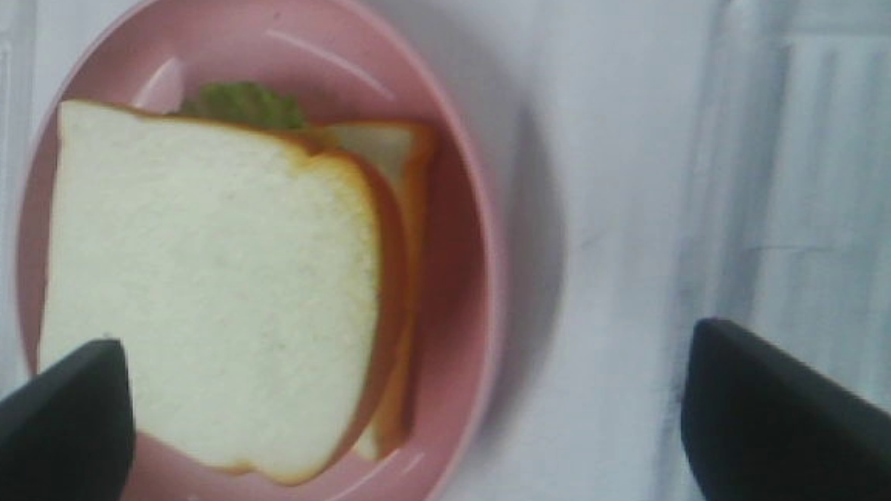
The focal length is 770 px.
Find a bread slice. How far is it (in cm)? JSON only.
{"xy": [237, 251], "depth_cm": 23.7}
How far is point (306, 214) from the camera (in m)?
0.23
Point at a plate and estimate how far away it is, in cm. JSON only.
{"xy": [284, 31], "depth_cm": 27.5}
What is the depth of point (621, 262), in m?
0.24
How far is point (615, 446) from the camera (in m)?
0.24
